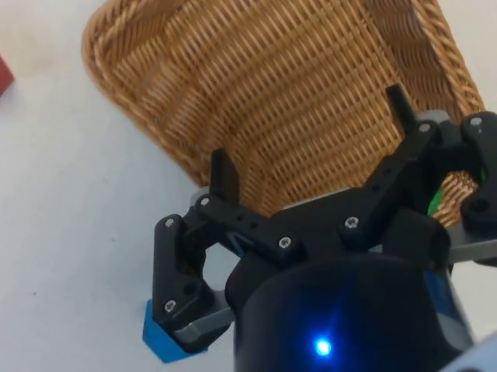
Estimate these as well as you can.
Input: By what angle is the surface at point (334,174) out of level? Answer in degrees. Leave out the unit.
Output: 0
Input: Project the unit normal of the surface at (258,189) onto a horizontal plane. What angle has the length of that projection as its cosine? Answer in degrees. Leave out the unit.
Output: 22
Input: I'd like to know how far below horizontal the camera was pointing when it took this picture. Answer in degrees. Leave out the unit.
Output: 53
